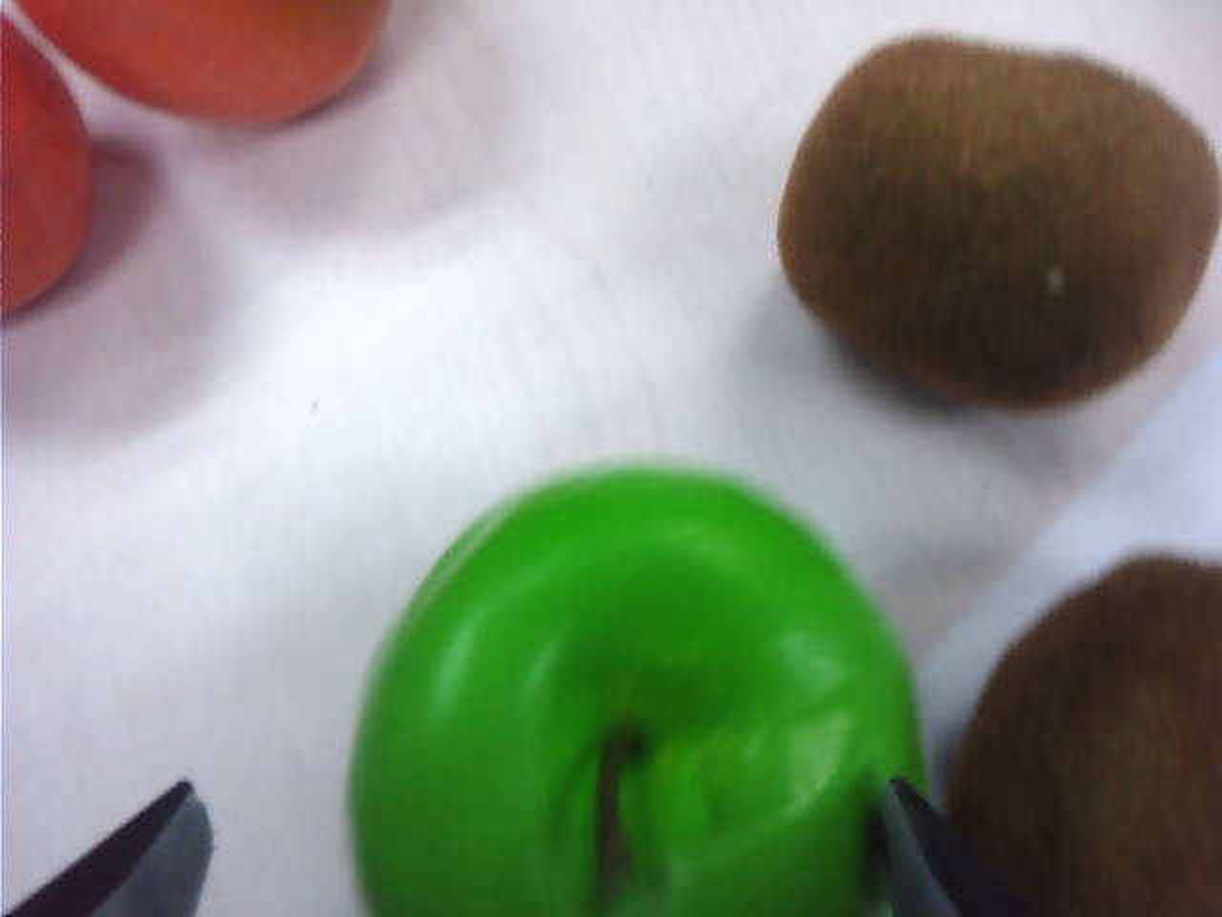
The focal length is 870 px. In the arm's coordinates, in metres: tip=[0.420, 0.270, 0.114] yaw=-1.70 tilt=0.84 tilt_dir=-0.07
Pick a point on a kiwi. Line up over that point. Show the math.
Kiwi: at (1001, 218)
Spot straight below the gripper: (548, 789)
Offset right in the picture: about 0.064 m
Offset up in the picture: about 0.083 m
Picture right, in the arm's axes = (cos(yaw), sin(yaw)) = (cos(-1.70), sin(-1.70)) = (-0.129, -0.992)
Picture up, in the arm's axes = (-sin(yaw), cos(yaw)) = (0.992, -0.129)
Move = offset right * picture right + offset up * picture up = 0.064 * (-0.129, -0.992) + 0.083 * (0.992, -0.129) = (0.074, -0.074) m
Goal = tip + move = (0.420, 0.270) + (0.074, -0.074) = (0.494, 0.196) m
Length of the move = sqrt(0.074^2 + (-0.074)^2) = 0.105 m
Lined up already (within 0.02 m)? 0.105 >= 0.02, so no
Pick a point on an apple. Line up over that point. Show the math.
Apple: at (642, 698)
Spot straight below the gripper: (548, 789)
Offset right in the picture: about 0.011 m
Offset up in the picture: about 0.010 m
Picture right, in the arm's axes = (cos(yaw), sin(yaw)) = (cos(-1.70), sin(-1.70)) = (-0.129, -0.992)
Picture up, in the arm's axes = (-sin(yaw), cos(yaw)) = (0.992, -0.129)
Move = offset right * picture right + offset up * picture up = 0.011 * (-0.129, -0.992) + 0.010 * (0.992, -0.129) = (0.009, -0.012) m
Goal = tip + move = (0.420, 0.270) + (0.009, -0.012) = (0.429, 0.258) m
Length of the move = sqrt(0.009^2 + (-0.012)^2) = 0.015 m
Lined up already (within 0.02 m)? 0.015 < 0.02, so yes
